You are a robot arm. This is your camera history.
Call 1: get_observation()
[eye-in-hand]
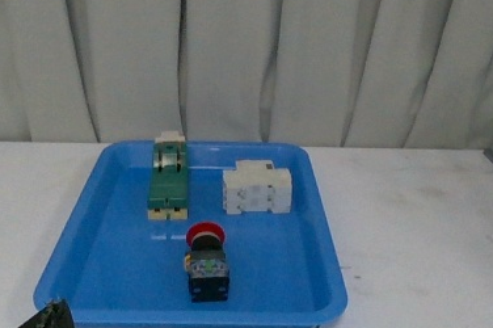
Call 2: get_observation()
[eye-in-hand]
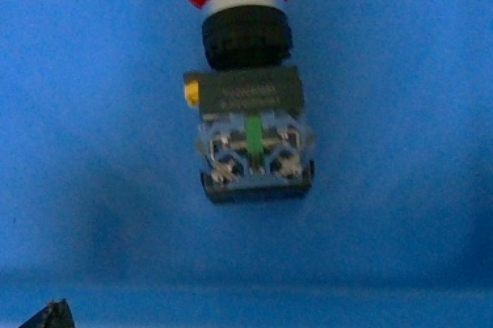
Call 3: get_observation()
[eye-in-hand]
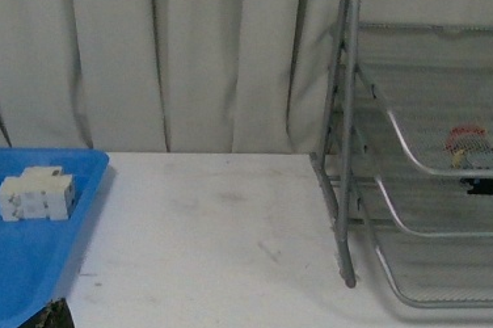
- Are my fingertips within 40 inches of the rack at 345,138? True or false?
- True.
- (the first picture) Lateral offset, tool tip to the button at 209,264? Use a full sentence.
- To line the gripper up with the button at 209,264, it needs to move 1.0 inches to the left.
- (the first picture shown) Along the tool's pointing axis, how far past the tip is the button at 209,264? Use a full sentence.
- Along the tool axis, the button at 209,264 sits beyond the tool tip by 12.1 inches.
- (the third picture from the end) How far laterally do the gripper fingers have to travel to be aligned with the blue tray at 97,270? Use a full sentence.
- The left-right offset of the blue tray at 97,270 with respect to the end effector is 5.4 inches to the left.
